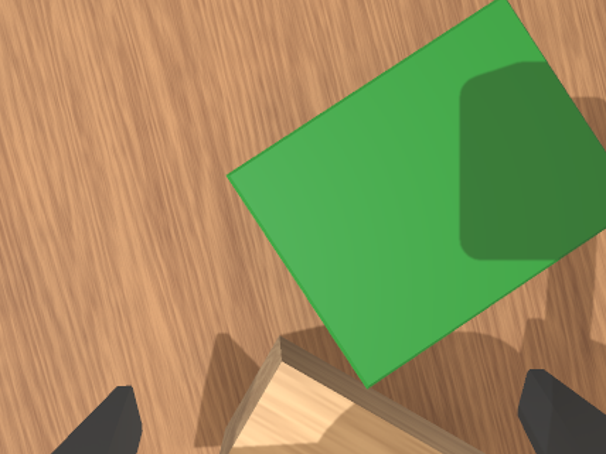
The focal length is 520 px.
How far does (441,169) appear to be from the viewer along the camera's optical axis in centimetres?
12.6

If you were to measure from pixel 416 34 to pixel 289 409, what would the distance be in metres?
0.14

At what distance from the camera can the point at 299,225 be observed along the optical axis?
124 millimetres

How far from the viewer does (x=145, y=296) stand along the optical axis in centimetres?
18.9

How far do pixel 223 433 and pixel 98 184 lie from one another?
0.339ft

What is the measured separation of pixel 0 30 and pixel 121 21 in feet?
0.14

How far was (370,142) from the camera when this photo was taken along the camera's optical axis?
12.5cm

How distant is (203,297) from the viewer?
7.49 inches

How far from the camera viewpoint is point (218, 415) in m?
0.19

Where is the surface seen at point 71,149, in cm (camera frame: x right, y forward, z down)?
(-8.6, 18.9, -2.9)

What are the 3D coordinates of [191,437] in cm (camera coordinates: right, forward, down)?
(-4.1, 18.8, 7.8)

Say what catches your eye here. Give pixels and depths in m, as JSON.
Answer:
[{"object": "box", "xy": [433, 191], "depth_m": 0.126}, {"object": "block", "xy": [349, 449], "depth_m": 0.149}]

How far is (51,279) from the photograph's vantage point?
0.613 feet

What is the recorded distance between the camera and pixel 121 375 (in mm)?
187
